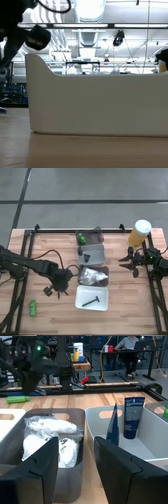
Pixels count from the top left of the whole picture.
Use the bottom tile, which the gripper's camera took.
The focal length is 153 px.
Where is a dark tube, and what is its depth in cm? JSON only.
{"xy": [133, 416], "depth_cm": 35.1}
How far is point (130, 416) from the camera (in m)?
0.352
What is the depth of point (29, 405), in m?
0.629
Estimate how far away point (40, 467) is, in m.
0.065
